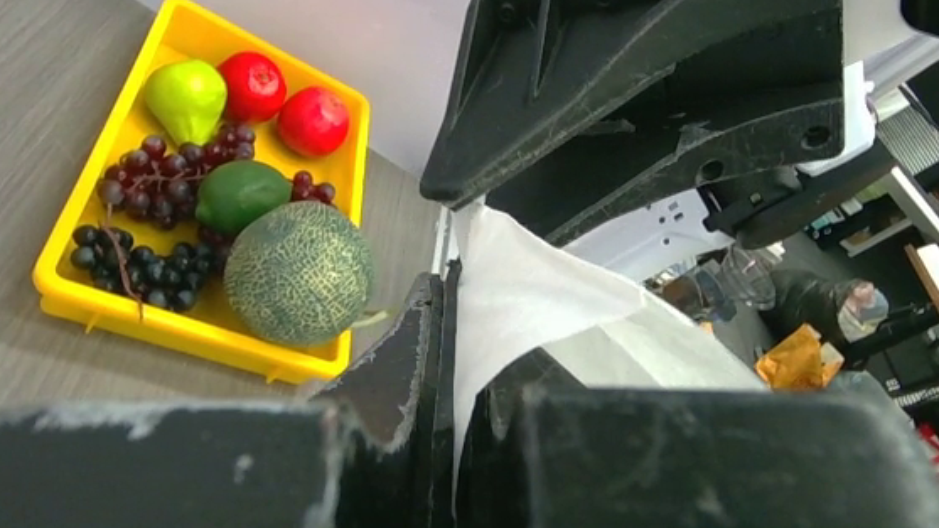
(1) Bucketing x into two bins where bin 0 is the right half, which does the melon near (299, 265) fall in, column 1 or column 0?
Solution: column 1
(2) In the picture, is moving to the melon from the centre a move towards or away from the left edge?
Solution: towards
